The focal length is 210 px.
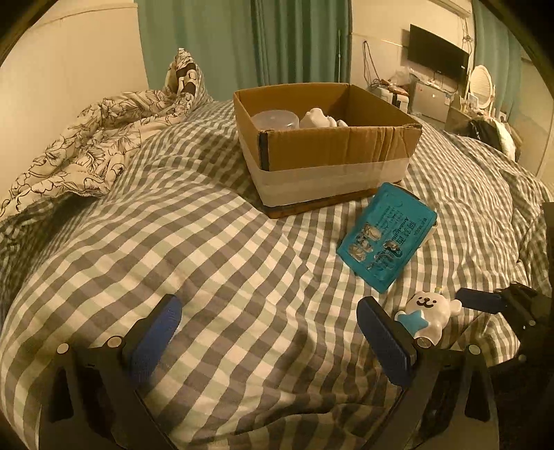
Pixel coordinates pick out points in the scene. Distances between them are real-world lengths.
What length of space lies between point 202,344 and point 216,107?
0.617 meters

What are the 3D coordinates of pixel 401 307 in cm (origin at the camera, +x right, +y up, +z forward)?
(12.7, -6.8, 16.6)

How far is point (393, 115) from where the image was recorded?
0.236 metres

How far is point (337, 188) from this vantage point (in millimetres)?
237

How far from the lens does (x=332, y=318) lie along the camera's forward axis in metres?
0.166

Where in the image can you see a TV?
(438, 55)

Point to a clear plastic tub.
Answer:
(275, 121)

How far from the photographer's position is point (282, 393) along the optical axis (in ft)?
0.328

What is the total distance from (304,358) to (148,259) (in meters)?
0.114

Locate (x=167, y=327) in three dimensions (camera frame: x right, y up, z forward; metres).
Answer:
(-0.047, -0.043, 0.085)

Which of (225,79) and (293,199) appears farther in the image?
(225,79)

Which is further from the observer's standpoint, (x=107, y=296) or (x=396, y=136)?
(x=396, y=136)

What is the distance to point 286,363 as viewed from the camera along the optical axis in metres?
0.113

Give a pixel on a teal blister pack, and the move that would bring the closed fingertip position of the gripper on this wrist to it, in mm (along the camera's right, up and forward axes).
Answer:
[386, 239], offset (116, 32, 56)

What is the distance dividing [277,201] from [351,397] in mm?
200

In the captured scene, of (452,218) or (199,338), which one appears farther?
(452,218)

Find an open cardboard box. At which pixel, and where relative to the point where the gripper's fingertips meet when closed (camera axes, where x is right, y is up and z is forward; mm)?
[332, 145], offset (62, 123, 57)

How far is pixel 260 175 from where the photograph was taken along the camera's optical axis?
205 millimetres

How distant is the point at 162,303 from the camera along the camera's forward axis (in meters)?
0.089

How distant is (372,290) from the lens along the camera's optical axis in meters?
0.189

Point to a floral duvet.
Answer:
[89, 138]

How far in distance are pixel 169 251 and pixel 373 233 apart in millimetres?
183
